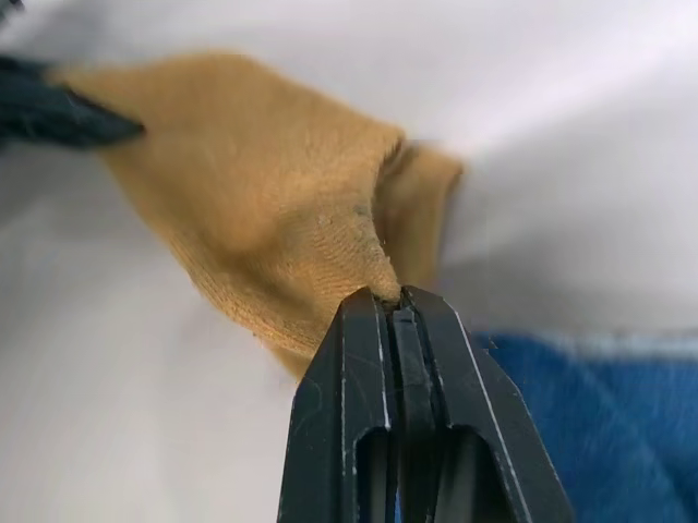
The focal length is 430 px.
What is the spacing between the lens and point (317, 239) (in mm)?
108

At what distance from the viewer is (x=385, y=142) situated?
13.4cm

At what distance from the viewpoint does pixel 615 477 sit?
0.091 metres

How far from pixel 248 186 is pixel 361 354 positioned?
0.274 feet

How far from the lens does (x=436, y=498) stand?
6.1 centimetres

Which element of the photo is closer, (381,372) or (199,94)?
(381,372)

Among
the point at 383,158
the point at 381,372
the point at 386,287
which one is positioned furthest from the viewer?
the point at 383,158

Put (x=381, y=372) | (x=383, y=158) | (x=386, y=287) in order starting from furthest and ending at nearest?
(x=383, y=158), (x=386, y=287), (x=381, y=372)

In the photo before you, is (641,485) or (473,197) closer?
(641,485)

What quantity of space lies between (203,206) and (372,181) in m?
0.055

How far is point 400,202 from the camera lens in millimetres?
126

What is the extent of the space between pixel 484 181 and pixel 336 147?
0.057 metres

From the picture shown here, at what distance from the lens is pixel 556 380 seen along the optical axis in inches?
3.92

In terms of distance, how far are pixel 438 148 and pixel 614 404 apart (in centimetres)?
10.2

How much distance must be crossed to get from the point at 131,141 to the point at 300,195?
0.083 m

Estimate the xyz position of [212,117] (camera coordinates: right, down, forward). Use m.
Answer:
(-0.048, -0.053, 0.156)

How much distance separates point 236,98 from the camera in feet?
0.516

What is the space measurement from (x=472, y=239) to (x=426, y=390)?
0.092 metres

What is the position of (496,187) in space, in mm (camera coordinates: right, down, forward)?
(54, -26, 152)

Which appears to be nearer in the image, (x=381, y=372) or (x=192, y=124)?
(x=381, y=372)

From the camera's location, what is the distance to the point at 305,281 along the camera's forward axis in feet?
0.351

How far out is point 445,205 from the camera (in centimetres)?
15.1

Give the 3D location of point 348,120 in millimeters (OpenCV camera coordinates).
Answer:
(2, -47, 144)
